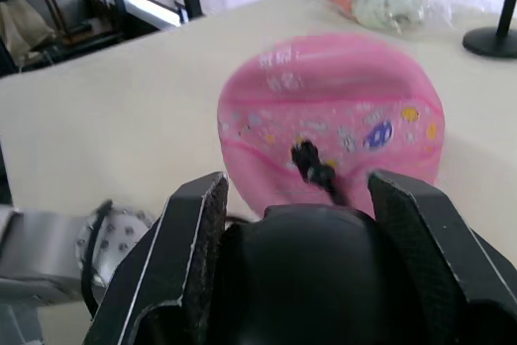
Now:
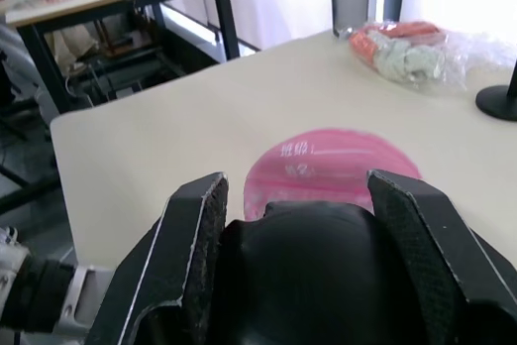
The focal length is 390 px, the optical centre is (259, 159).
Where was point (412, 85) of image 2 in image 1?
[395, 31]
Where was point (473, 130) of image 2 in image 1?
[464, 69]
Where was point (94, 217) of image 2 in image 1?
[40, 178]
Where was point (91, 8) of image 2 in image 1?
out of view
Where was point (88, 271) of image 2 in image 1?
[13, 213]
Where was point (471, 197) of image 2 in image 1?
[472, 131]
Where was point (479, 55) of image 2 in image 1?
out of view
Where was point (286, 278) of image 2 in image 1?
on the gripper
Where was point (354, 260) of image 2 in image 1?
on the gripper
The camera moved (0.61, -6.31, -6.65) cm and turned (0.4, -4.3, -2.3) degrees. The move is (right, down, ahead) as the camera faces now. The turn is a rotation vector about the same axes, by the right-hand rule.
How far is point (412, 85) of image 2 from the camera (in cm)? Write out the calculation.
Match in image 1: (395, 31)
Lens distortion: small
With the camera's turn undone = (395, 31) rotated by (-0.4, 4.3, 2.3) degrees = (434, 36)
Parallax in y = 36 − 85 = -49 px
Pixels from centre = 36 − 159 = -123 px
Depth = (focal length × move down − pixels from centre × move ahead) / parallax = (390 × (-6.31) − (-123) × (-6.65)) / (-49) = (-2460.9 − 817.95) / (-49) = -3278.85 / (-49) = 66.9 cm
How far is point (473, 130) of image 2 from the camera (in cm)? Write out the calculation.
Match in image 1: (464, 69)
Lens distortion: small
With the camera's turn undone = (464, 69) rotated by (-0.4, 4.3, 2.3) degrees = (506, 77)
Parallax in y = 77 − 130 = -53 px
Pixels from centre = 77 − 159 = -82 px
Depth = (focal length × move down − pixels from centre × move ahead) / parallax = (390 × (-6.31) − (-82) × (-6.65)) / (-53) = (-2460.9 − 545.3) / (-53) = -3006.2 / (-53) = 56.7 cm
